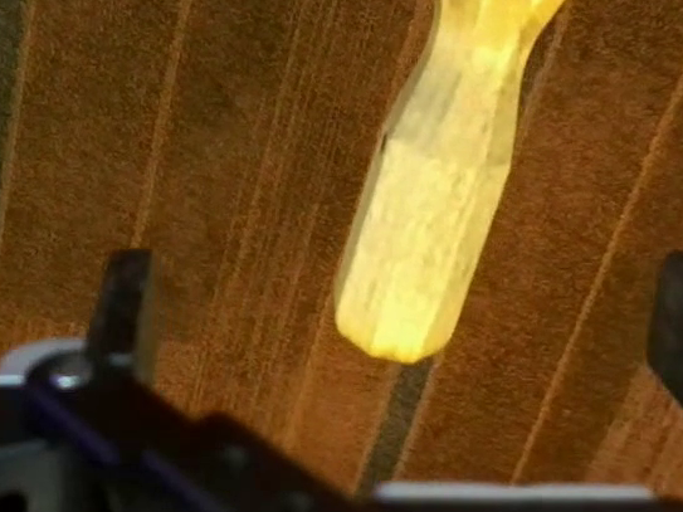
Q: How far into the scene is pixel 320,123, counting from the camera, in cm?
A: about 112.7 centimeters
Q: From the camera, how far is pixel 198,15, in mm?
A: about 1043 millimeters
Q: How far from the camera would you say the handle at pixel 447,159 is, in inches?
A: about 9.6 inches
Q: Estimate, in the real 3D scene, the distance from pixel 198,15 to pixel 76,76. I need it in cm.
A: about 16.3 centimeters
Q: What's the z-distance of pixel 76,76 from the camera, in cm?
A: about 105.4 centimeters
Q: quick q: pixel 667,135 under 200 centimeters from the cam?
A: yep
